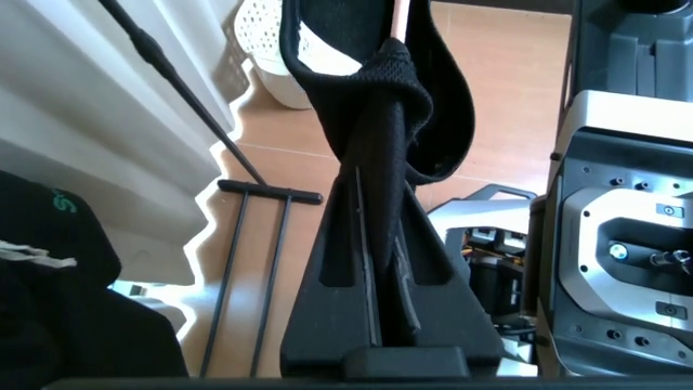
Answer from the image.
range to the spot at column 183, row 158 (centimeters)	110.9
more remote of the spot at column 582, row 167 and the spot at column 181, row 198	spot at column 181, row 198
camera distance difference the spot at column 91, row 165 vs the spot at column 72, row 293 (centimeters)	34.9
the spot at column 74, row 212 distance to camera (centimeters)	60.9
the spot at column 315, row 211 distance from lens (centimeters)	131.0
